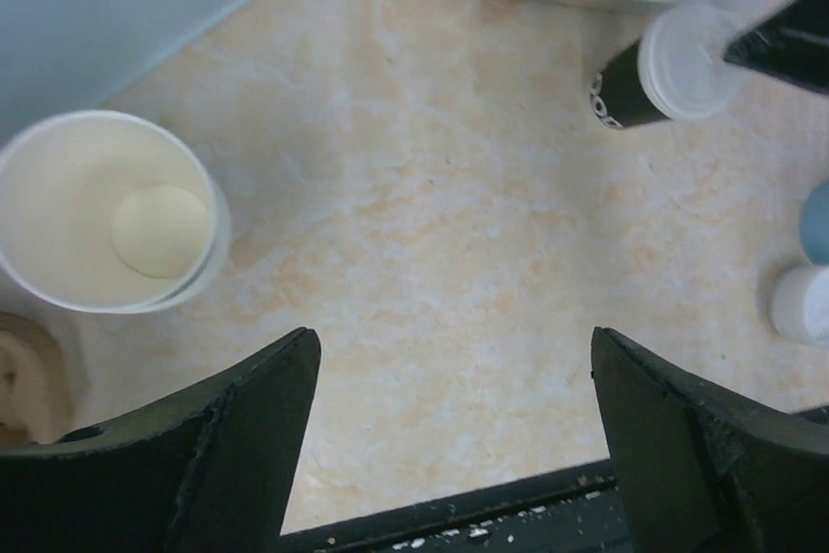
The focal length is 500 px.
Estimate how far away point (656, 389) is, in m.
0.101
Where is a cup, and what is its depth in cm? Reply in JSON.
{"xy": [108, 227], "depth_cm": 30.4}
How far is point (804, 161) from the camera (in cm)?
59.3
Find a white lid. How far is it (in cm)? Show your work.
Pixel: (816, 302)
Endpoints: (816, 344), (820, 267)
Size in the image = √((820 - 816)² + (344 - 267)²) = 77 px
True size ≈ 8.8 cm
Depth = focal length × true size / size in the image = 500 × 8.8 / 77 = 57.1 cm
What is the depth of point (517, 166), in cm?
47.3
